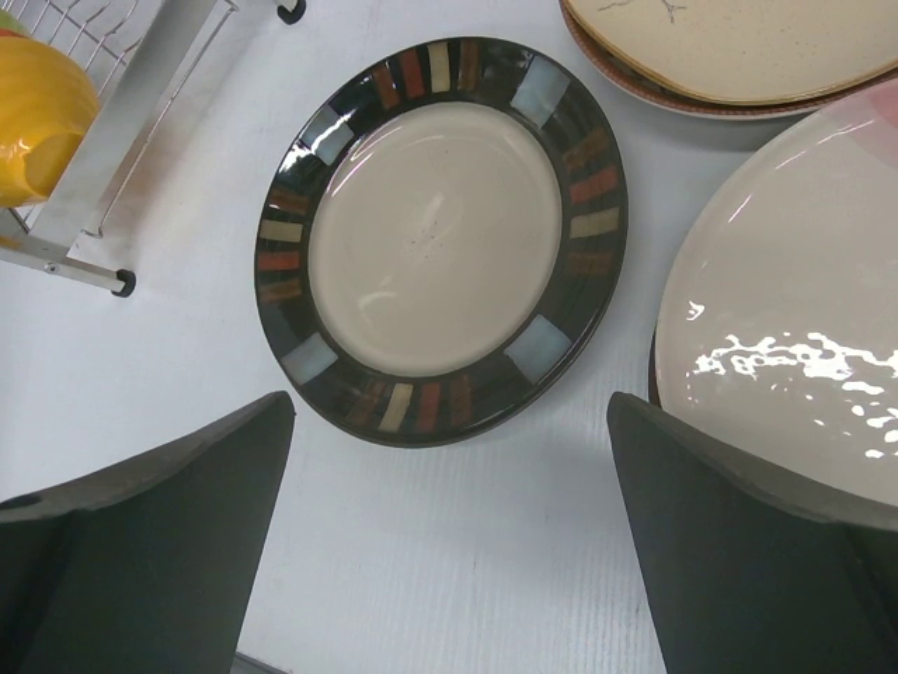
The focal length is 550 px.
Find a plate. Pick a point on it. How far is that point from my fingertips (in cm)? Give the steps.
Where the fingertips would meet: pixel (449, 411), depth ≈ 14.9 cm
Plate: pixel (444, 225), depth ≈ 30.1 cm
Ahead = object depth - fingertip depth = 30.1 - 14.9 = 15.2 cm
Right of the fingertips ≈ -0.4 cm
Down from the fingertips ≈ -8.5 cm
Straight-line distance = sqrt(ahead^2 + right^2 + down^2) = sqrt(15.2^2 + (-0.4)^2 + (-8.5)^2) = 17.4 cm
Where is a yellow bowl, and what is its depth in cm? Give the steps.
Location: (48, 97)
Opposite edges: (49, 47), (49, 193)
Apparent size = 193 - 47 = 146 px
Physical size ≈ 9.6 cm
Distance = focal length * physical size / apparent size = 550 * 9.6 / 146 = 36.2 cm
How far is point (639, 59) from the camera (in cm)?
24.3
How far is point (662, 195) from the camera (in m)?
0.272
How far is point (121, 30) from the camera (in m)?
0.493
